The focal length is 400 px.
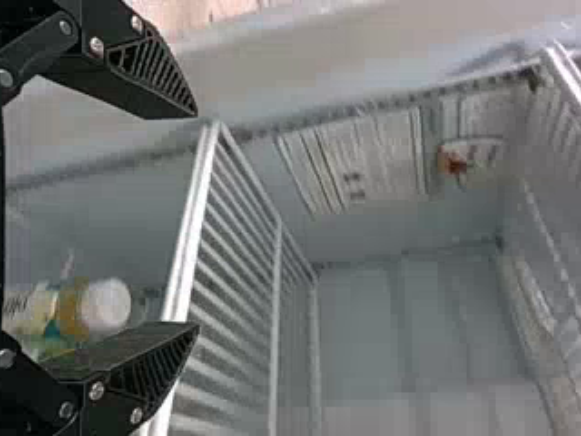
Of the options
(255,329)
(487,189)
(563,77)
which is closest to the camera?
(563,77)

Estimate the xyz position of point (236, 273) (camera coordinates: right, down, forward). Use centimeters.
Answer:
(-4.6, 4.9, 35.7)

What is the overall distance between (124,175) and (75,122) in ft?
0.236

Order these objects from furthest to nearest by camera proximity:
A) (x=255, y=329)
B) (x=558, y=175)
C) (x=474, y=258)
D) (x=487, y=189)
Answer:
(x=474, y=258)
(x=487, y=189)
(x=255, y=329)
(x=558, y=175)

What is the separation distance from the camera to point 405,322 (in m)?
0.545

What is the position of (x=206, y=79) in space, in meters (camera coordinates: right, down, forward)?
(-0.069, -0.115, 0.335)

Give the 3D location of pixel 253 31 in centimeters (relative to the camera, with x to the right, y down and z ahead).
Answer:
(-2.8, -14.3, 30.5)

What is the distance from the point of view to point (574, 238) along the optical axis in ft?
0.968

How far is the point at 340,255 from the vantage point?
572 millimetres

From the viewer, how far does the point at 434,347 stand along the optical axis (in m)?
0.514

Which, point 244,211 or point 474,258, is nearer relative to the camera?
point 244,211

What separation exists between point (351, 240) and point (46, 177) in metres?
0.359

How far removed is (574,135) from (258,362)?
0.315 meters

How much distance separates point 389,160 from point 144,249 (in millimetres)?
348

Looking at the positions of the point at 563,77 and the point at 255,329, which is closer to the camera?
the point at 563,77

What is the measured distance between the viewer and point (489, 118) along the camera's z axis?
35.9cm

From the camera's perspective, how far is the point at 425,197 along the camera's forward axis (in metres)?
0.461

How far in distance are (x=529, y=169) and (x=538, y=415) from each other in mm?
282

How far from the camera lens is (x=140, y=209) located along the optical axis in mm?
479

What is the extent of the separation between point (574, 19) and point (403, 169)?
199mm

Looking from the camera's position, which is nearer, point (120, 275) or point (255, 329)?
point (255, 329)

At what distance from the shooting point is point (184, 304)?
0.835 ft

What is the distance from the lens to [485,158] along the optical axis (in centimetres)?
39.7
